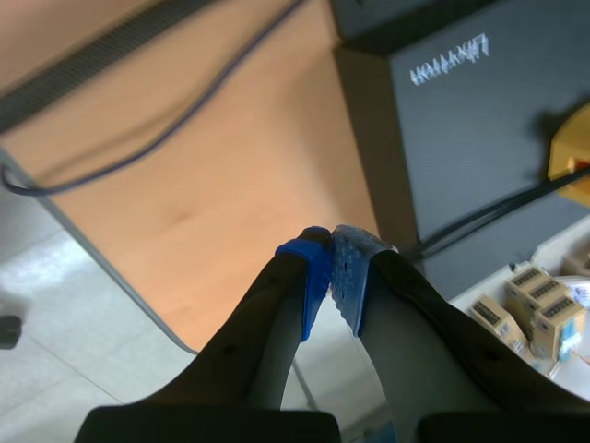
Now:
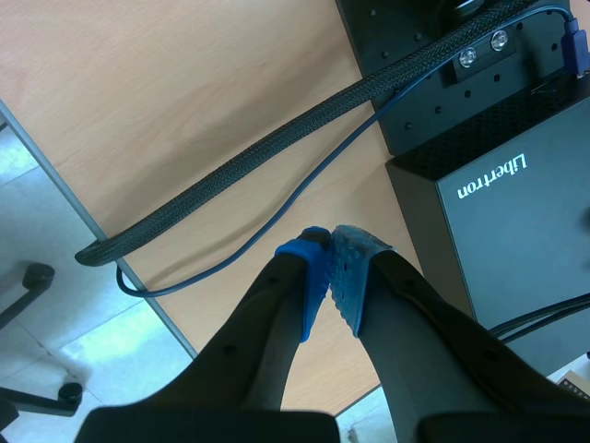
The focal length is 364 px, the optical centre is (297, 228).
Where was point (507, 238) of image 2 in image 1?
[457, 136]
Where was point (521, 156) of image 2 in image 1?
[481, 36]
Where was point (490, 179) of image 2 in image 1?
[447, 61]
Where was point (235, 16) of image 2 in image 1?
out of view
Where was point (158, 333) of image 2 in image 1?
[85, 264]
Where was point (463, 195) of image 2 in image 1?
[415, 77]
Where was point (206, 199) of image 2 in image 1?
[105, 66]
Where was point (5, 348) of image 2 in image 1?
out of view
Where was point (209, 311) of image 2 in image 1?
[124, 216]
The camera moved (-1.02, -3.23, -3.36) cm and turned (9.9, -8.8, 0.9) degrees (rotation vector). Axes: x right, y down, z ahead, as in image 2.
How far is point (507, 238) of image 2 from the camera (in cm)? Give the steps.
Match in image 1: (457, 136)
Lens distortion: small
Without the rotation = (457, 136) rotated by (-9.9, 8.8, -0.9) degrees = (522, 193)
Disparity in y = 193 - 238 = -45 px
Pixels from centre = 193 - 228 = -35 px
Depth = (focal length × move down - pixels from centre × move ahead) / disparity = (364 × (-3.23) - (-35) × (-3.36)) / (-45) = (-1175.72 - 117.6) / (-45) = -1293.32 / (-45) = 28.7 cm
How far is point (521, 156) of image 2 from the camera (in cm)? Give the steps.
Match in image 1: (481, 36)
Lens distortion: small
Without the rotation = (481, 36) rotated by (-9.9, 8.8, -0.9) degrees = (537, 94)
Disparity in y = 94 - 156 = -62 px
Pixels from centre = 94 - 228 = -134 px
Depth = (focal length × move down - pixels from centre × move ahead) / disparity = (364 × (-3.23) - (-134) × (-3.36)) / (-62) = (-1175.72 - 450.24) / (-62) = -1625.96 / (-62) = 26.2 cm
